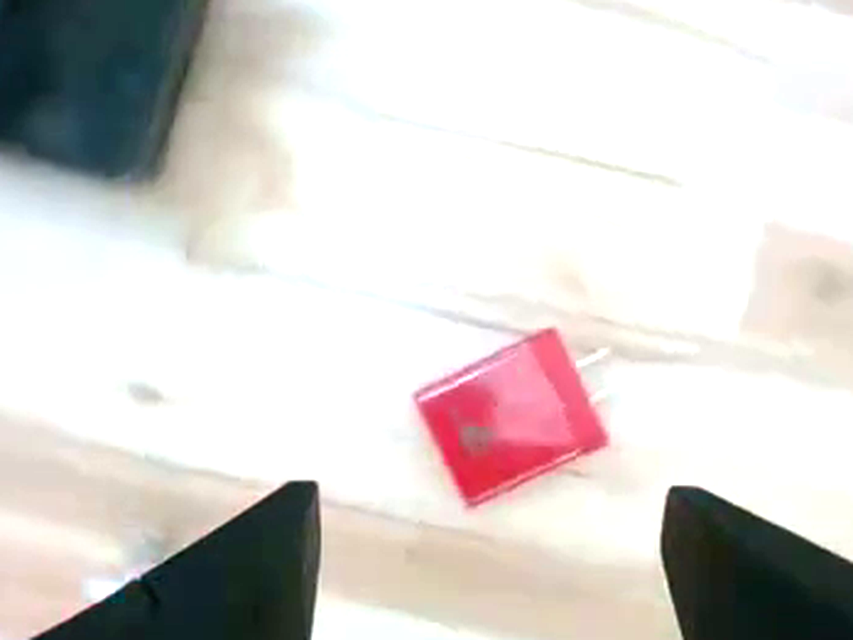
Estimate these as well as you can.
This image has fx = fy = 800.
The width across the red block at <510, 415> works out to 5.6 centimeters.
